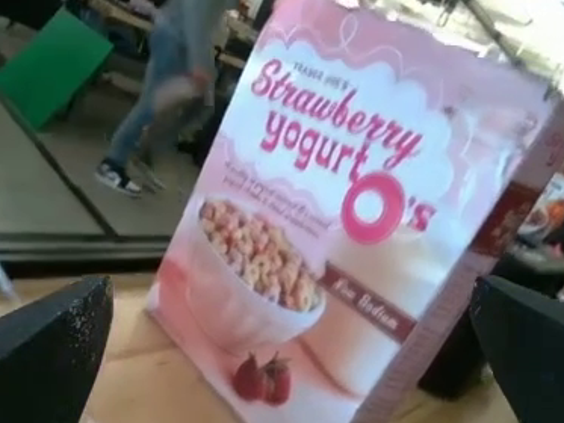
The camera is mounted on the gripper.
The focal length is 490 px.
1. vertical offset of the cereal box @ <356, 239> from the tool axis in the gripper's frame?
For the arm to point straight at the cereal box @ <356, 239>, its up/down shift in the tool frame is 6.8 cm down.
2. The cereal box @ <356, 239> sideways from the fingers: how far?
Roughly 5.4 cm to the right for the cereal box @ <356, 239>.
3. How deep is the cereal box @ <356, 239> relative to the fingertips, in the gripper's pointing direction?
Around 19.3 cm to go.
